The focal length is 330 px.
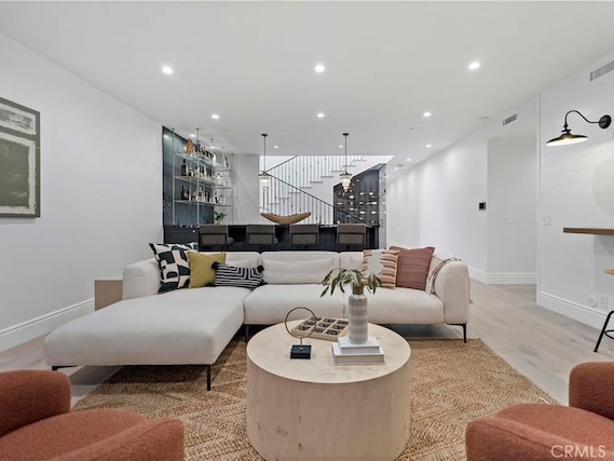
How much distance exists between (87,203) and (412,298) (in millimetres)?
4000

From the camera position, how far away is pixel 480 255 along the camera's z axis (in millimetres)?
6046

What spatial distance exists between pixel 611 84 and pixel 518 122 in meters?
1.52

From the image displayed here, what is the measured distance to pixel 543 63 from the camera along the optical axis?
3.53m

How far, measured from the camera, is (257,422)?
1578 mm

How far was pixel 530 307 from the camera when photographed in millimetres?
4294

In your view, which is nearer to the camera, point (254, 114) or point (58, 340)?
point (58, 340)

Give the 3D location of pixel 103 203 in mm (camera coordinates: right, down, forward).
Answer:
(-2714, -358, 4433)

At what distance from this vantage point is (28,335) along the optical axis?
327cm

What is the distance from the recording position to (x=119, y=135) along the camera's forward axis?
478 centimetres

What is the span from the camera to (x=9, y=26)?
293 cm

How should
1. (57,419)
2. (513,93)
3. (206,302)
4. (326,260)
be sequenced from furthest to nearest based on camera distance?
(513,93) → (326,260) → (206,302) → (57,419)

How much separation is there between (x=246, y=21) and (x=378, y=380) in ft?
9.56

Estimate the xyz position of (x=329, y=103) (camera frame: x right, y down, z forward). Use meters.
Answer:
(0.33, -1.83, 4.70)

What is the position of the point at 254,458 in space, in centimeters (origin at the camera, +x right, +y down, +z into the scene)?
(-25, 109, 157)

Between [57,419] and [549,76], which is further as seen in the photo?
[549,76]

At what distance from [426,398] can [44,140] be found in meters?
4.32

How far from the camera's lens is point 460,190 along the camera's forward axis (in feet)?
22.7

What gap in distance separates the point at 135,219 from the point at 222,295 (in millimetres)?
2988

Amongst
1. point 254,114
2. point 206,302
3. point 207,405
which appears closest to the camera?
point 207,405

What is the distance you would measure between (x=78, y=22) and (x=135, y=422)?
326cm

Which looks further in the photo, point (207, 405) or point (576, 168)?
point (576, 168)

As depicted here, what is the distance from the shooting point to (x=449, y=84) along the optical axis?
13.3 feet
